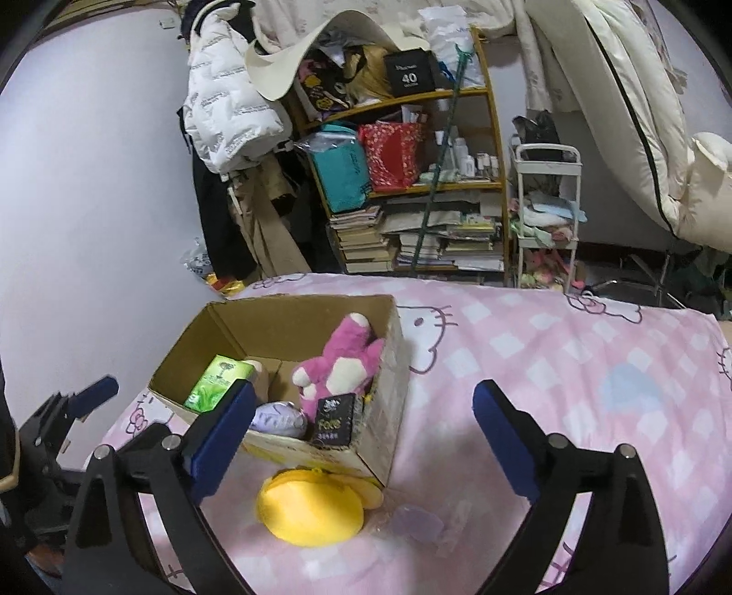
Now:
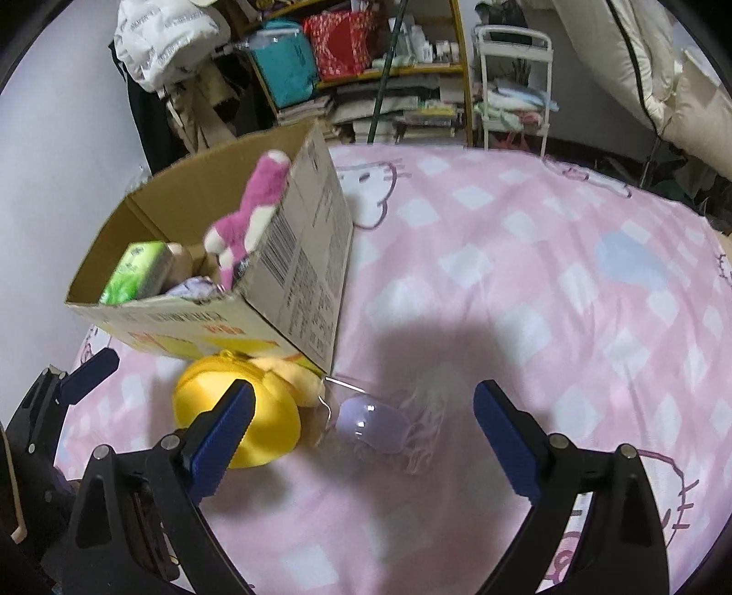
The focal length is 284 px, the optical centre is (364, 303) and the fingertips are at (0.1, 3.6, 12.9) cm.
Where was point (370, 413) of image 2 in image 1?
[414, 516]
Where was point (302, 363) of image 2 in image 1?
[371, 480]
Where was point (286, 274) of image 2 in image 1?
[375, 430]
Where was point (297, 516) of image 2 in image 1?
[346, 582]
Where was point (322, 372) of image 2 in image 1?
[382, 486]
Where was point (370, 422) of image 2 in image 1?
[414, 521]
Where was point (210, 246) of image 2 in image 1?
[297, 380]
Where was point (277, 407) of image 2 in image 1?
[348, 508]
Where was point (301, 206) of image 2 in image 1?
[385, 379]
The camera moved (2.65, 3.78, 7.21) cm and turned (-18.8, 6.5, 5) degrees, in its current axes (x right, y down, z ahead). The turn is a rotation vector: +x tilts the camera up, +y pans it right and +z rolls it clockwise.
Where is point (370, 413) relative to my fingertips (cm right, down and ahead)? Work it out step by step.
Same point in image 1: (414, 516)
Lens distortion: too large to triangulate
Estimated depth ≈ 15.5 cm
Right of the camera ≈ 0.4 cm
Down from the camera ≈ 6.3 cm
Offset = (right, down, depth) - fingertips = (0.4, 6.3, 15.5) - (0.1, 3.6, 12.9) = (0.3, 2.7, 2.6) cm
Would the fingertips close on that exact spot? no
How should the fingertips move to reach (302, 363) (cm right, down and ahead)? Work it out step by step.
Same point in image 1: (371, 480)
Lens distortion: too large to triangulate
Estimated depth ≈ 16.1 cm
Right of the camera = (x - centre x) * depth / focal length = (302 - 364) * 16.1 / 284 = -3.5 cm
Down from the camera = (y - centre y) * depth / focal length = (363 - 303) * 16.1 / 284 = 3.4 cm
Offset = (right, down, depth) - fingertips = (-3.5, 3.4, 16.1) - (0.1, 3.6, 12.9) = (-3.6, -0.2, 3.2) cm
Would the fingertips close on that exact spot? no
